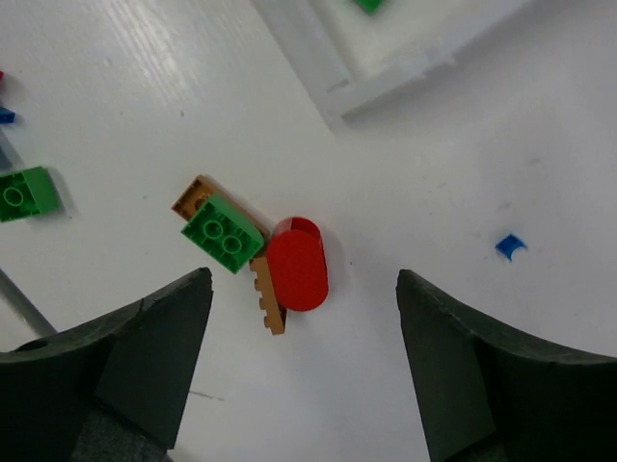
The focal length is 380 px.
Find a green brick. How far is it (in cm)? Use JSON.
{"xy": [223, 234], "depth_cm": 25.8}
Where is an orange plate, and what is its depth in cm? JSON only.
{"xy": [265, 294], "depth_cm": 27.0}
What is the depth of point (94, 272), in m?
0.30
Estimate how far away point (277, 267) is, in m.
0.26
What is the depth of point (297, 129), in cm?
26.2
